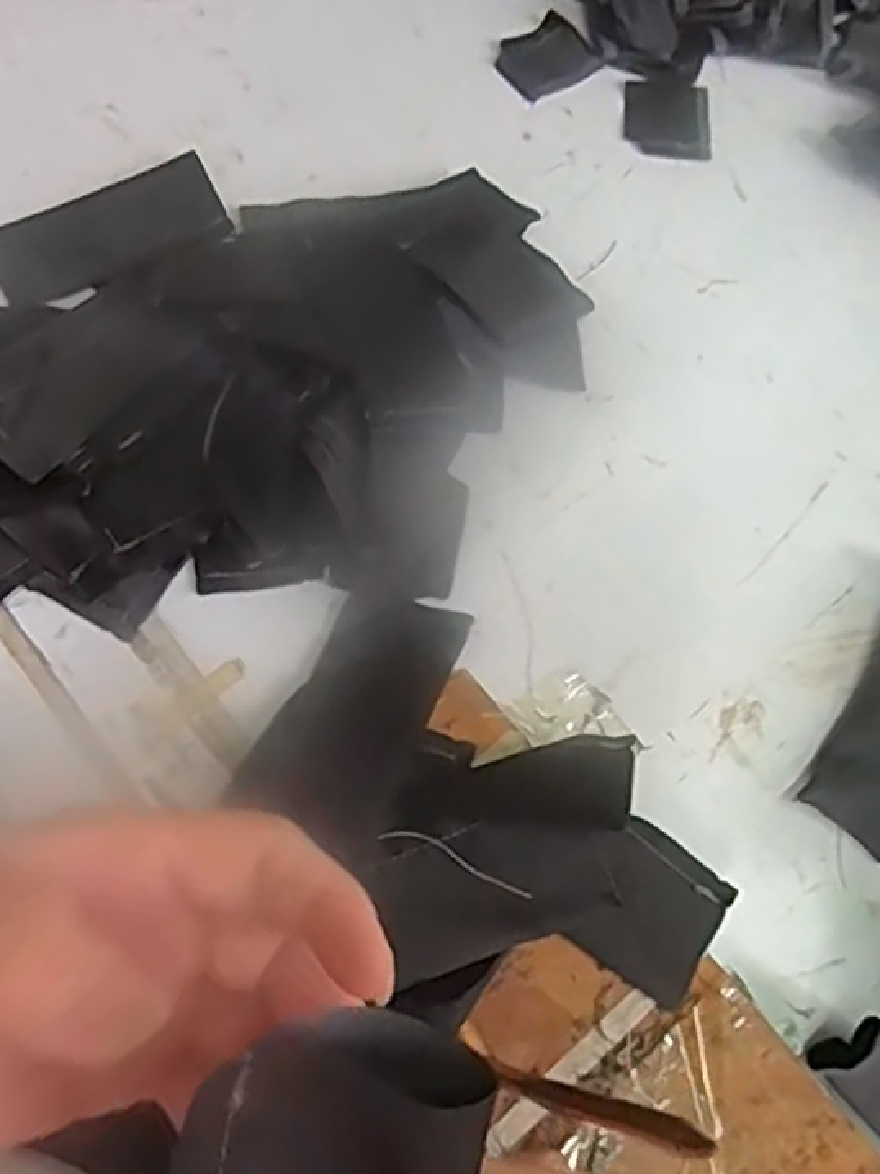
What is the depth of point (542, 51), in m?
0.54
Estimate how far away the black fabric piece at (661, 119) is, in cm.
52.9
